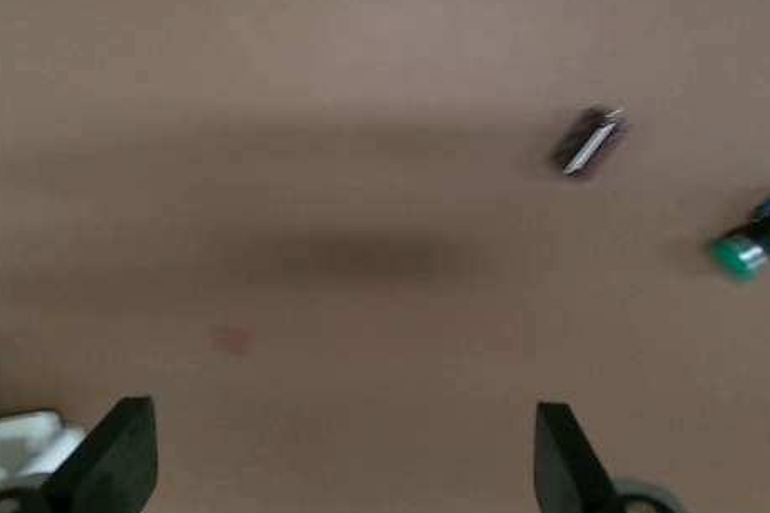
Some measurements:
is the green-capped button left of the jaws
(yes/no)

no

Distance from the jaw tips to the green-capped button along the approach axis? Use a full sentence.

The approach-axis offset between the TCP and the green-capped button is 306 mm.

